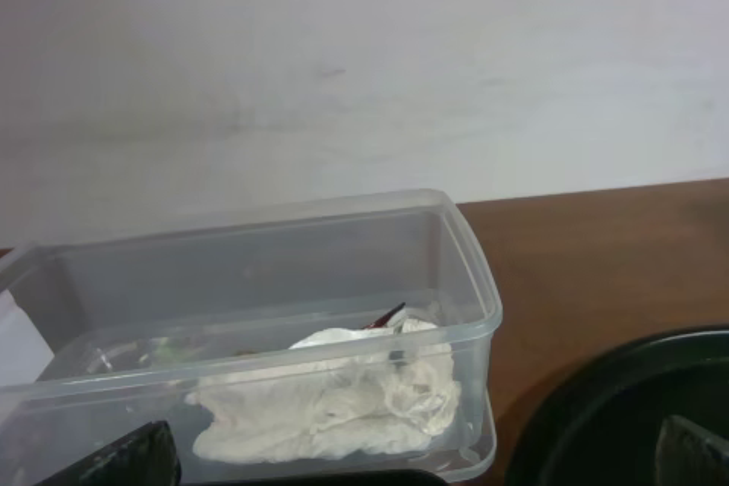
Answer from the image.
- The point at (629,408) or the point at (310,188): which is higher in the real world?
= point at (310,188)
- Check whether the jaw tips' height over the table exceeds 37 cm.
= Nope.
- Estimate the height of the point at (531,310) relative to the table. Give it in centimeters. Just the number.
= 0.0
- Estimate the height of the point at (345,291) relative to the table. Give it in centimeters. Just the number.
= 2.1
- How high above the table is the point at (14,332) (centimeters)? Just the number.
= 6.2
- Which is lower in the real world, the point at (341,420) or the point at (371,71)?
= point at (341,420)
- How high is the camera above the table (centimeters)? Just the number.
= 24.9
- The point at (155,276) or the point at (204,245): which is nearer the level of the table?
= point at (155,276)
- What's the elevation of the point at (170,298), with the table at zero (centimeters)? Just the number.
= 3.5
